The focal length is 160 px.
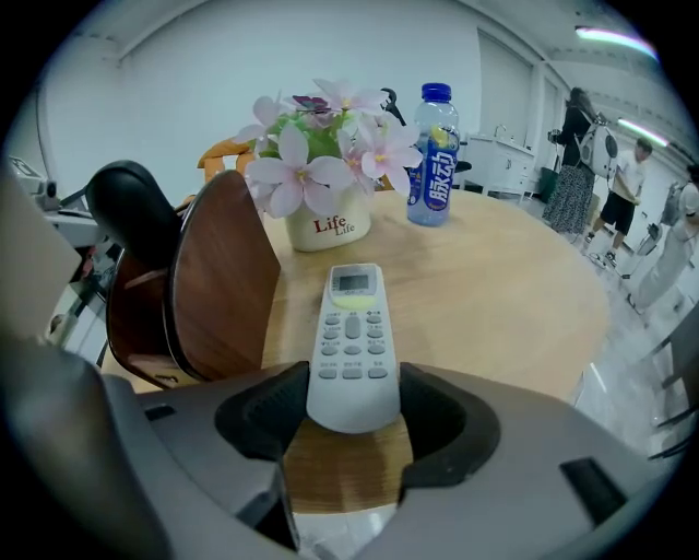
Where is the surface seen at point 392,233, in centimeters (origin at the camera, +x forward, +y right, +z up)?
(23.8, 6.1, 7.2)

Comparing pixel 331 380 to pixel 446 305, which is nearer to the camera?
pixel 331 380

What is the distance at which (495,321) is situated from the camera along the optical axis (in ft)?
0.389

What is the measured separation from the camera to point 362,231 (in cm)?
22.4

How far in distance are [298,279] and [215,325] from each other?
4.37 inches

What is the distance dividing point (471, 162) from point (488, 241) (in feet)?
7.589

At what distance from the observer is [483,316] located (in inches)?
4.88

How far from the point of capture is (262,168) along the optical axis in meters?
0.124

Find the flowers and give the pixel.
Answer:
(316,152)

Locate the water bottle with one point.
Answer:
(438,152)

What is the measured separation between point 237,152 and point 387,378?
69.13 inches

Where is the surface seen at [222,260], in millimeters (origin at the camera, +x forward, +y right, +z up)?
(92, -85, 14)

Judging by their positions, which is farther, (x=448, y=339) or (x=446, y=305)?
(x=446, y=305)

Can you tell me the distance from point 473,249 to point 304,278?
0.732 ft

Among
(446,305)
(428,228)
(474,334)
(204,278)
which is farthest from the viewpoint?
(428,228)

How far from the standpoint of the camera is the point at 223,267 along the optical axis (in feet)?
0.303

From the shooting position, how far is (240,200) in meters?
0.118

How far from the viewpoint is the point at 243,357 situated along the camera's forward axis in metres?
0.095

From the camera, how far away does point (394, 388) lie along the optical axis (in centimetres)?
7.9
